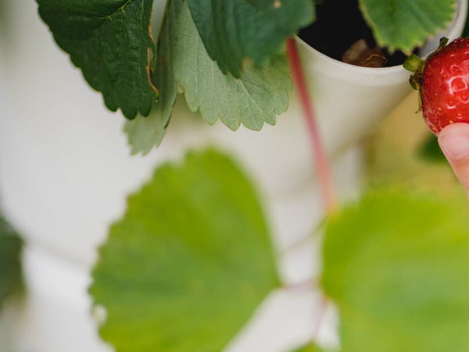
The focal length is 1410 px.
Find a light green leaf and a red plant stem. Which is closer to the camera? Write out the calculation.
Light green leaf: at (434, 318), depth ≈ 24.4 cm
Red plant stem: at (313, 128), depth ≈ 33.2 cm
Depths: 24.4 < 33.2
Answer: light green leaf
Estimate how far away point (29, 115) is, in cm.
40.1
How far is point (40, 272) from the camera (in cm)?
44.3
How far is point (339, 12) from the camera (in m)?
0.36
